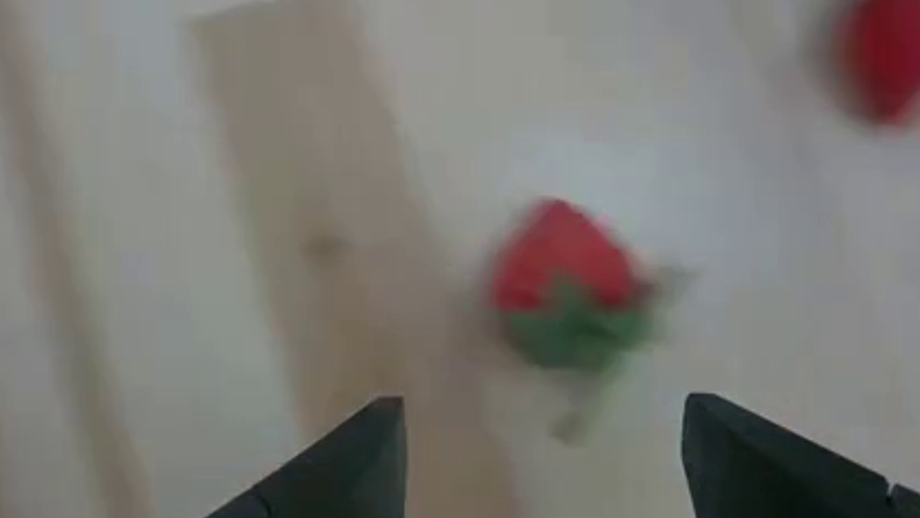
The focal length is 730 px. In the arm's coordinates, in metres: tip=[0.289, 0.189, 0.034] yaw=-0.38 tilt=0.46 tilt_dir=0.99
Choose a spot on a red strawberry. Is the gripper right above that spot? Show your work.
Red strawberry: pixel (563, 281)
Going straight down, the gripper lands at: (501, 403)
Gap right in the picture ≈ 0.007 m
Gap up in the picture ≈ 0.024 m
Picture right, in the arm's axes = (cos(yaw), sin(yaw)) = (cos(-0.38), sin(-0.38)) = (0.929, -0.371)
Picture up, in the arm's axes = (-sin(yaw), cos(yaw)) = (0.371, 0.929)
Move = gap right × picture right + gap up × picture up = 0.007 × (0.929, -0.371) + 0.024 × (0.371, 0.929) = (0.015, 0.020) m
Target = tip + move = (0.289, 0.189) + (0.015, 0.020) = (0.304, 0.209) m
Distance to move = √(0.015² + 0.020²) = 0.025 m
Lined up (within 0.02 m)? 0.025 ≥ 0.02, so no
